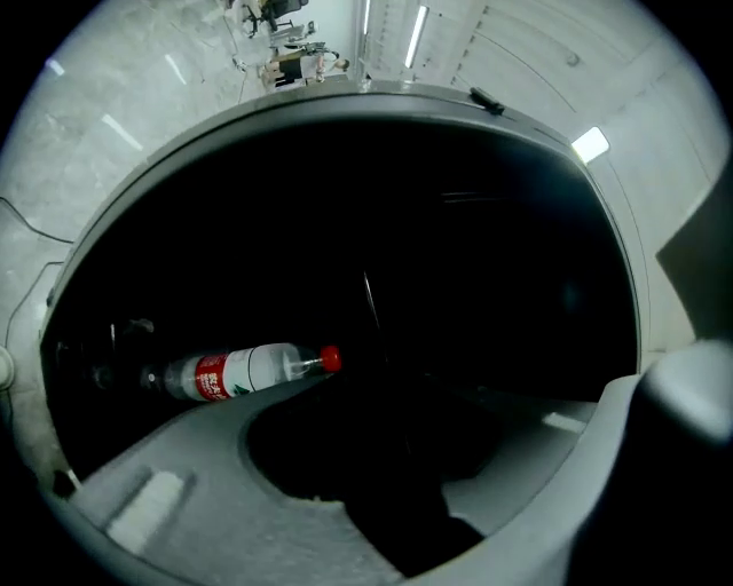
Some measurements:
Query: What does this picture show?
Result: A fisheye view from a gripper shows a clear plastic bottle with a red cap and a red and white label lying on its side against a very dark surface, with a brightly lit room around the edge.
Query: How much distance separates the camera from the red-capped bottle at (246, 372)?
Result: 15 centimeters
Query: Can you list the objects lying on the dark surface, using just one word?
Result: Bottle
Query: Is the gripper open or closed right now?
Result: Hard to tell from this view
